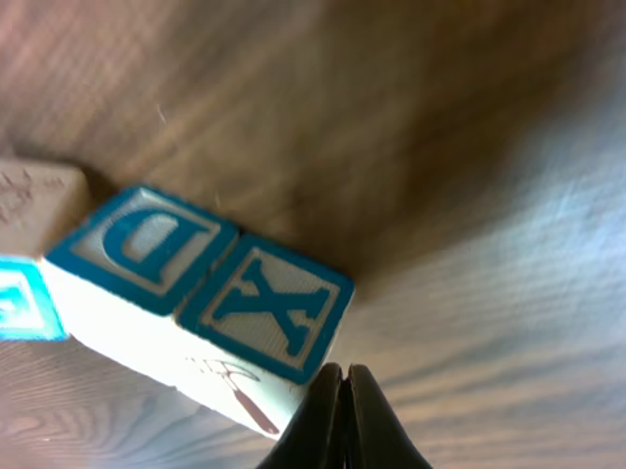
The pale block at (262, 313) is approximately 2.9 cm in width.
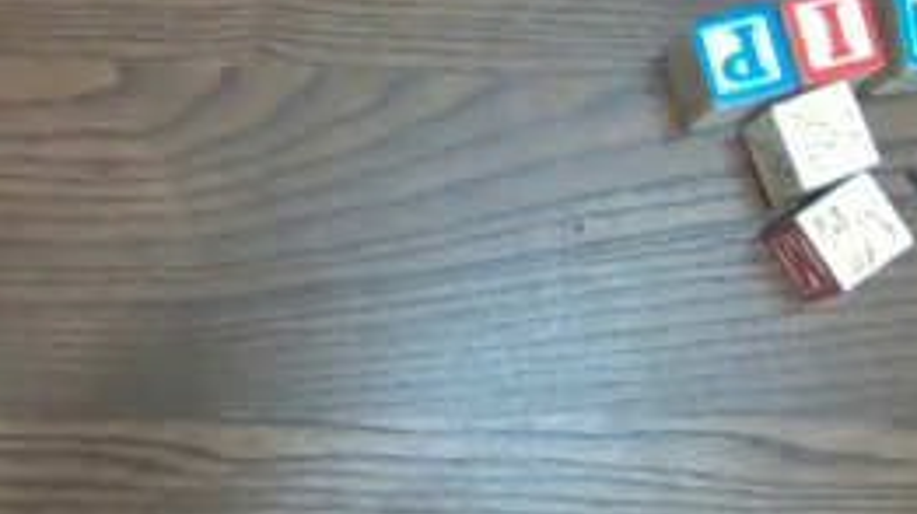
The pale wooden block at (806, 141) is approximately 3.7 cm in width.
